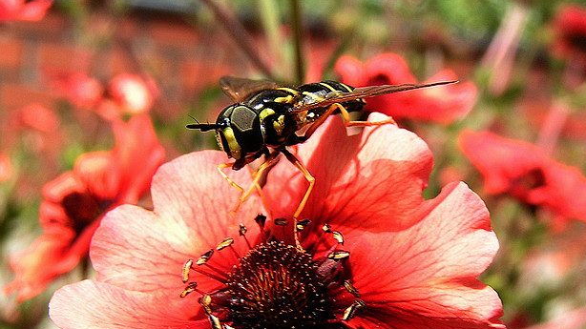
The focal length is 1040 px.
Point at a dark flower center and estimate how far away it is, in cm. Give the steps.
Pixel: (279, 303)
Edges: (181, 296), (363, 307)
Size in pixels = √((363 - 181)² + (307 - 296)²) = 182 px
Physical size ≈ 1.1 cm
Distance = focal length · physical size / size in pixels = 1040 · 1.1 / 182 = 6.3 cm
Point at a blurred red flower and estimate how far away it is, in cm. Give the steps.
Pixel: (85, 203)
Edges: (12, 291), (152, 125)
Size in pixels = √((152 - 12)² + (291 - 125)²) = 217 px
Physical size ≈ 1.9 cm
Distance = focal length · physical size / size in pixels = 1040 · 1.9 / 217 = 9.1 cm
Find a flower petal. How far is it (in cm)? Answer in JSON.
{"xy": [433, 278], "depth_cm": 6.1}
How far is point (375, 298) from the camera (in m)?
0.064
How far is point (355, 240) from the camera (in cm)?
6.4
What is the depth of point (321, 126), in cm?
6.5
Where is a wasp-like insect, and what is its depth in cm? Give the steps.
Pixel: (284, 120)
Edges: (187, 126), (454, 82)
Size in pixels = √((454 - 187)² + (126 - 82)²) = 271 px
Physical size ≈ 1.6 cm
Distance = focal length · physical size / size in pixels = 1040 · 1.6 / 271 = 6.1 cm
